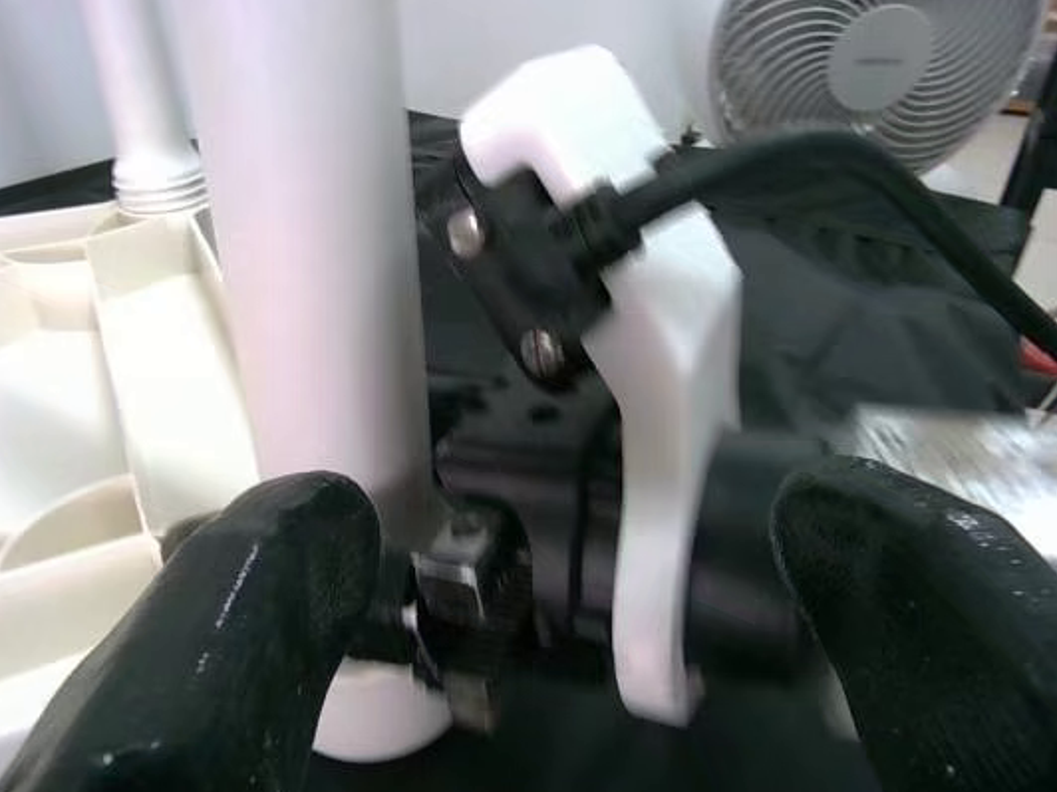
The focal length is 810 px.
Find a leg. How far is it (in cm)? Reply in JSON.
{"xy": [295, 225], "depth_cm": 12.1}
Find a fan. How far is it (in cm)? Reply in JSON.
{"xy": [879, 52], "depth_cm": 49.9}
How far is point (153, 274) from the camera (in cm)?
33.2
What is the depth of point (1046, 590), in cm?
6.5
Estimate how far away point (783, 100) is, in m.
0.53
